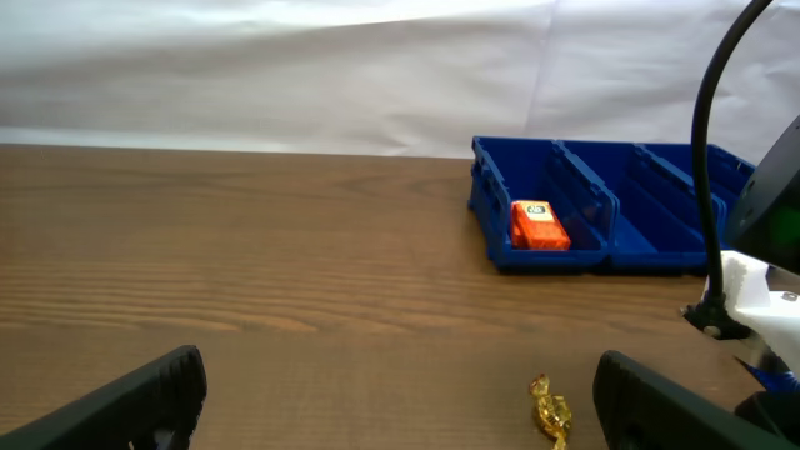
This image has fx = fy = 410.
1. Does the orange box located at (538, 230) lie left or right of the jaws?
Confirmed: right.
2. How far forward until the jaws are level with the gold candy located at (551, 410)? No need to be exact.
Around 0.11 meters to go.
3. Up or down, going by the wrist camera, to point the end effector at the gold candy located at (551, 410)?
It's down.
4. left or right for the gold candy located at (551, 410)
Right.
5. How far does the orange box located at (538, 230) lie from the point of view of this shot? No need to be exact.
I'd say 0.37 meters.
